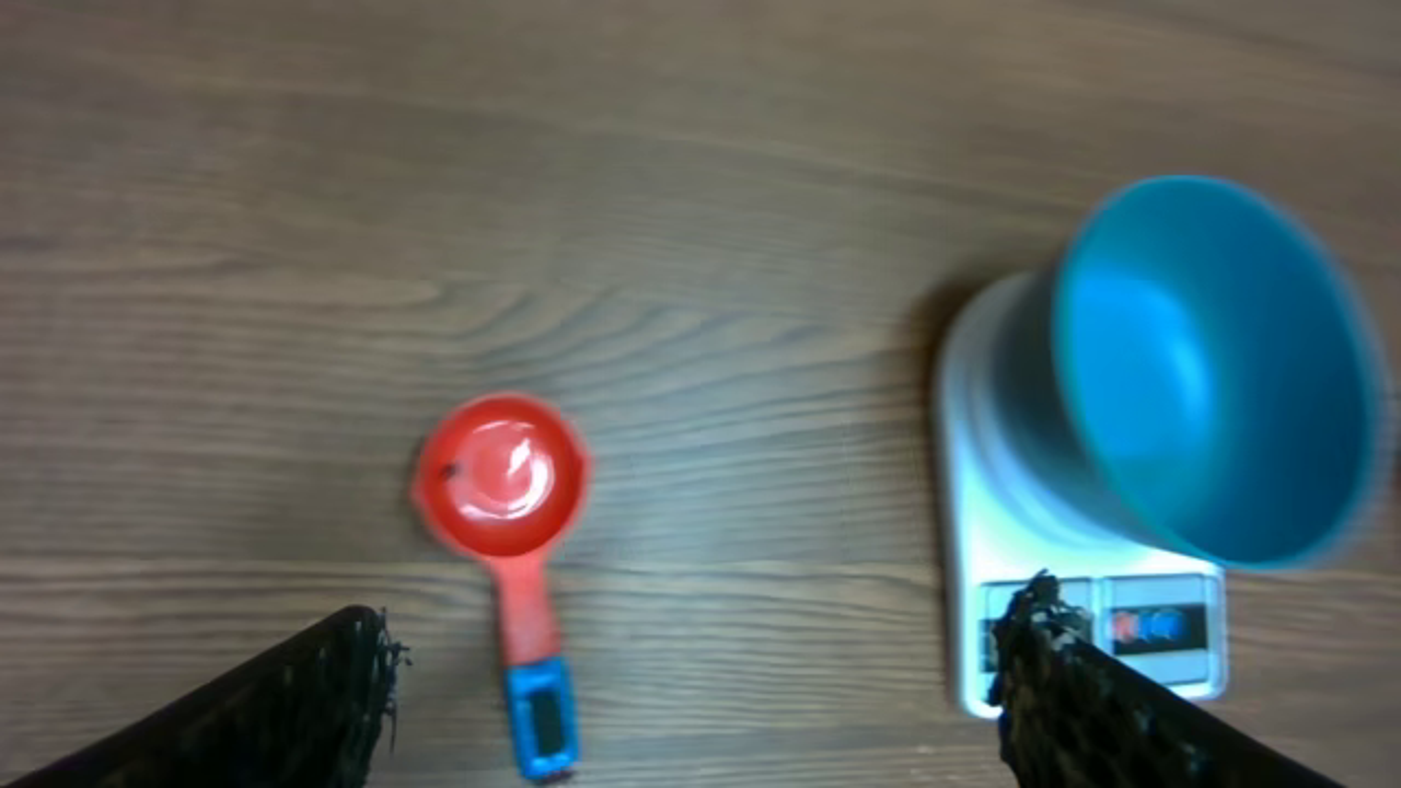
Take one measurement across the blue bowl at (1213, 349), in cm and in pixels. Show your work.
Real size ≈ 16.4 cm
Opposite edges: (1214, 180), (1214, 561)
Apparent size = 561 − 180 = 381 px
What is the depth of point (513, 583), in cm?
27.6
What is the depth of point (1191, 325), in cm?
36.1
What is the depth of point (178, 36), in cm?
30.8
